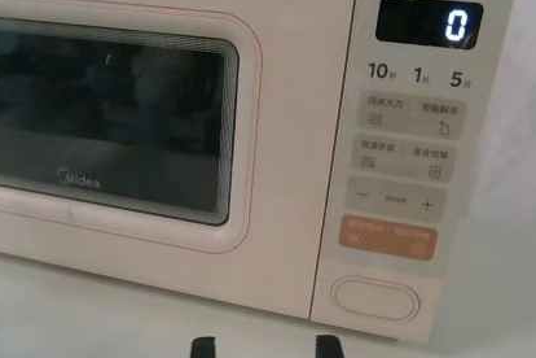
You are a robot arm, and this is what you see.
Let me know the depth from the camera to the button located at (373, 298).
I'd say 33.8cm.
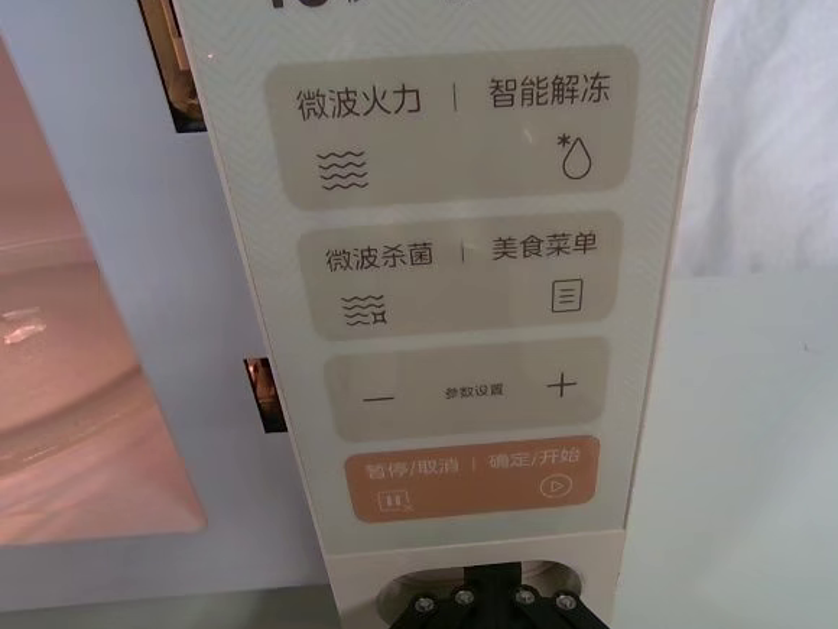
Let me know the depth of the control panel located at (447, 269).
I'd say 10.5cm.
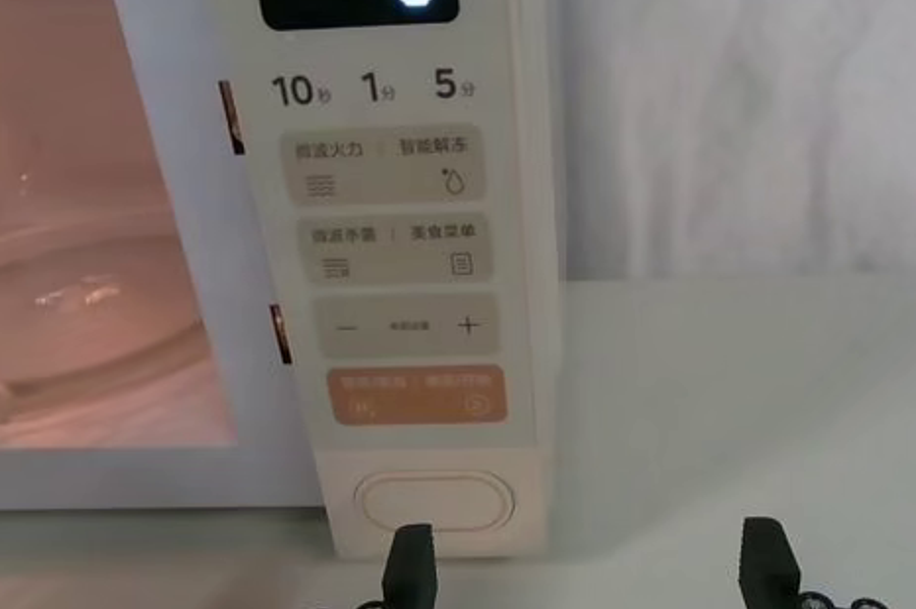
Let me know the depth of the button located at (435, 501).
I'd say 27.8cm.
